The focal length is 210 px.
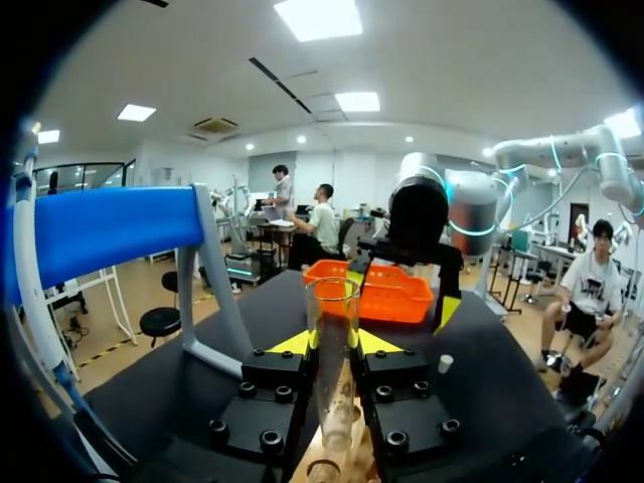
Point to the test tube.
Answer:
[332,373]

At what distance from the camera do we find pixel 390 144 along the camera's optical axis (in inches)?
172.62

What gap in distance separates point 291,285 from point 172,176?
187.31 inches

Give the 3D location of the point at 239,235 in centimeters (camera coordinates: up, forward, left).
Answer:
(21.8, 272.1, 126.2)

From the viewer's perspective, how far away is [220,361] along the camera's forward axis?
0.27 m

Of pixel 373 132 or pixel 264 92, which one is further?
pixel 373 132

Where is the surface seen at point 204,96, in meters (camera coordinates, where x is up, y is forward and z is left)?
(2.186, 1.984, 1.792)

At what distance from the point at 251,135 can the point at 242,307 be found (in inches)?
174.46

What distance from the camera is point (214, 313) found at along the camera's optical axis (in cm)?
42.3

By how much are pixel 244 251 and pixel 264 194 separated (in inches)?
137.85

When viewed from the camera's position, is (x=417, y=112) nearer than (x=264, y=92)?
No

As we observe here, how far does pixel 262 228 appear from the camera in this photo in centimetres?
233.8

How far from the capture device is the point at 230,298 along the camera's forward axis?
9.26 inches

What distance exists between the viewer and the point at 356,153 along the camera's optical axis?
4.89m

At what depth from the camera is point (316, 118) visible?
130.86 inches

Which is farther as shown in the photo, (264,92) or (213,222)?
(264,92)

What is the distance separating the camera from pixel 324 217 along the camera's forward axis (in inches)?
93.93

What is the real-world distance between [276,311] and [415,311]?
313 millimetres
